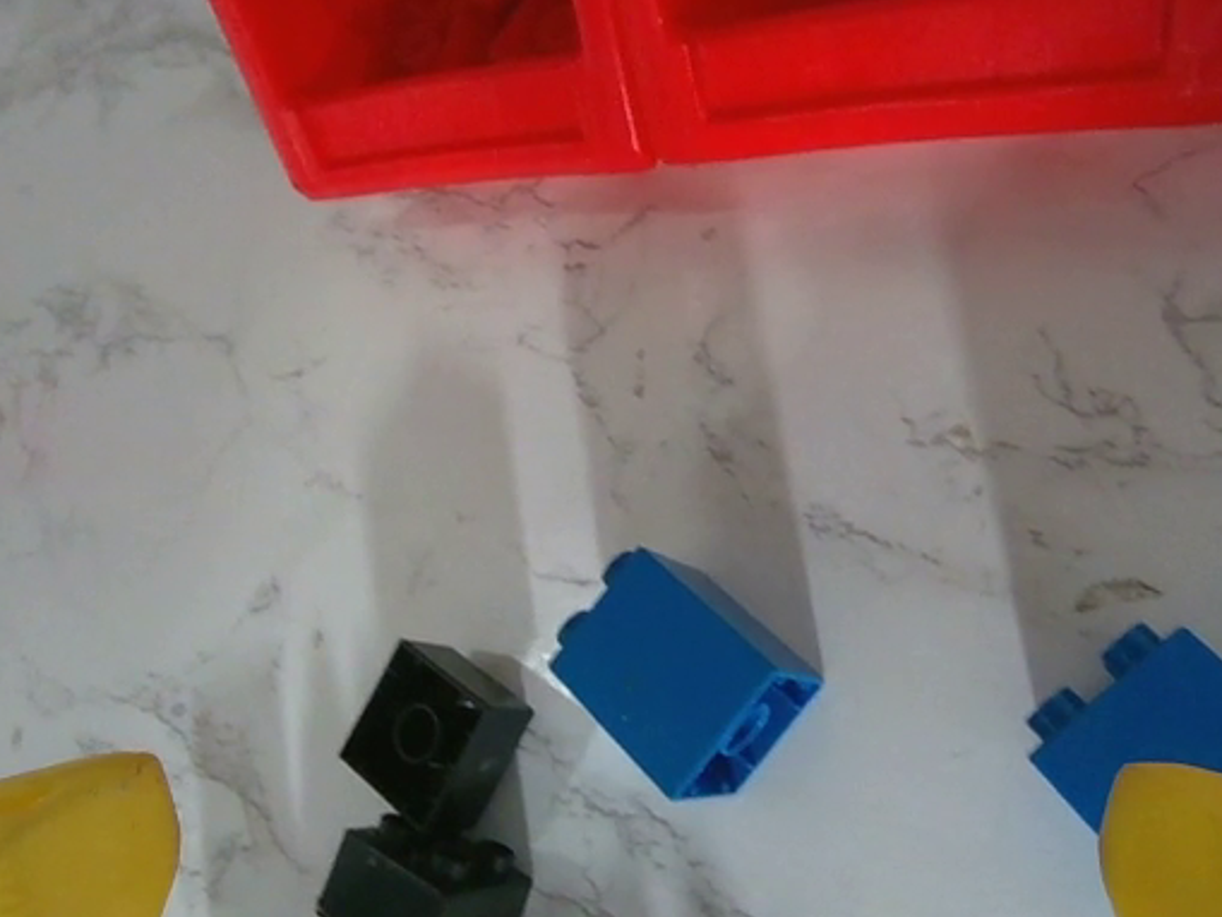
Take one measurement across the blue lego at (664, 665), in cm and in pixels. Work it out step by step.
Real size ≈ 4.8 cm
Edges: (594, 605), (764, 753)
Size in the image = √((764 - 594)² + (753 - 605)²) = 225 px
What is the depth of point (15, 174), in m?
0.429
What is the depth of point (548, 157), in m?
0.234
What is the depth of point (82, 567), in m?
0.324
